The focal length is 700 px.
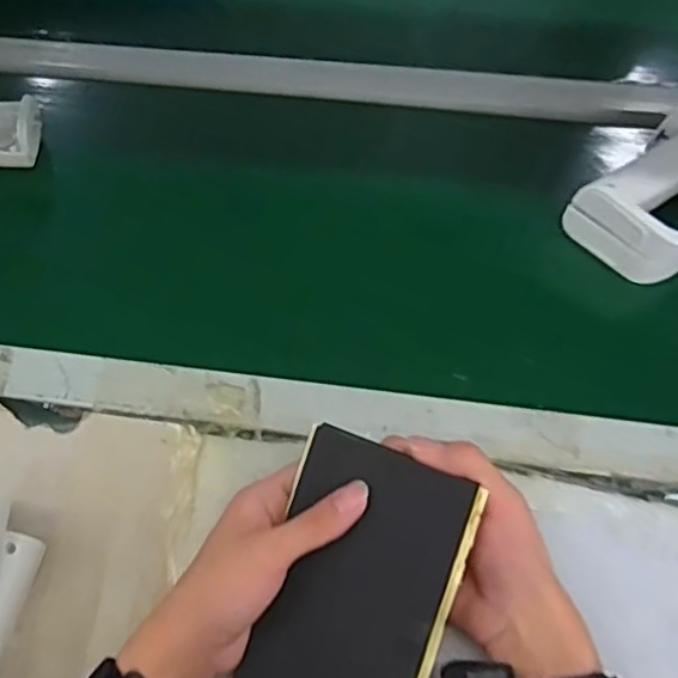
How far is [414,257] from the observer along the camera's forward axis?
71.8 cm

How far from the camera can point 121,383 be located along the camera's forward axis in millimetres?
487

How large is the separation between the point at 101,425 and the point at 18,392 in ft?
0.214

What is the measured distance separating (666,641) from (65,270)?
489 millimetres

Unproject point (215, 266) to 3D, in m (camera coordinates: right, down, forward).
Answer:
(-0.123, -0.071, 0.658)

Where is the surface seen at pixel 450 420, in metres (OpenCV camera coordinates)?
(0.067, 0.053, 0.499)

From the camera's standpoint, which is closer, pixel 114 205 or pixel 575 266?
pixel 114 205

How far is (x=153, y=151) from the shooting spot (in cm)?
60.1

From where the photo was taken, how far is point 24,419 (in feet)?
1.515

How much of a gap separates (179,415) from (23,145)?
10.84 inches

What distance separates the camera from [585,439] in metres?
0.509

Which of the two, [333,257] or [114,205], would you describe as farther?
[333,257]

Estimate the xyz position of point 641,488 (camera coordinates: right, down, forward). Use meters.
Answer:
(0.187, 0.096, 0.512)

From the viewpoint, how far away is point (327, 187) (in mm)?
696

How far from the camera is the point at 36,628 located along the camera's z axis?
16.00 inches

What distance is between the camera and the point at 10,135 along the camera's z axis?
0.552 m

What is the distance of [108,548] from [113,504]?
29 millimetres

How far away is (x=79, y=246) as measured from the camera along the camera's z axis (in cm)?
56.9

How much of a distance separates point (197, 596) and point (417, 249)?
440 millimetres

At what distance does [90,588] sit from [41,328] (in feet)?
0.755
